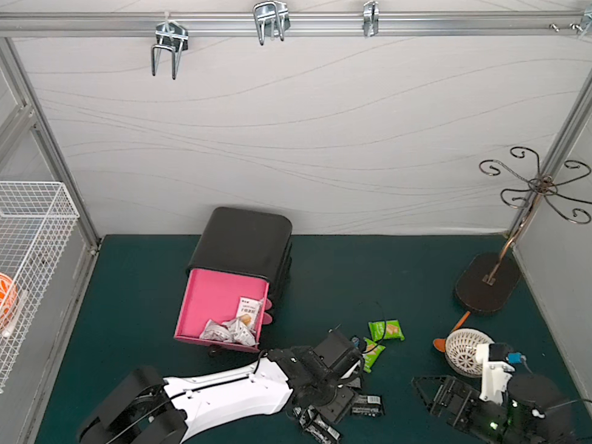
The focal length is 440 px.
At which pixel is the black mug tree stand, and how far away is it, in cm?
(489, 283), 112.3 cm
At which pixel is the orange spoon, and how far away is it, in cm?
(439, 344), 100.6 cm
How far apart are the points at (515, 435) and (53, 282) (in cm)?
73.7
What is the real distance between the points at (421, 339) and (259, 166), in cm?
57.6
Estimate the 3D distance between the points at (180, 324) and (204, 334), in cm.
5.6
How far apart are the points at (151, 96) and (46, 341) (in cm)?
63.2
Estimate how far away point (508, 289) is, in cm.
110.4
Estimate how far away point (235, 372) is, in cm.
57.3
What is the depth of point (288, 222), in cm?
104.3
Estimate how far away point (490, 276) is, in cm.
111.5
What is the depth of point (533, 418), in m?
0.55
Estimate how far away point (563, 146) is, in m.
1.03
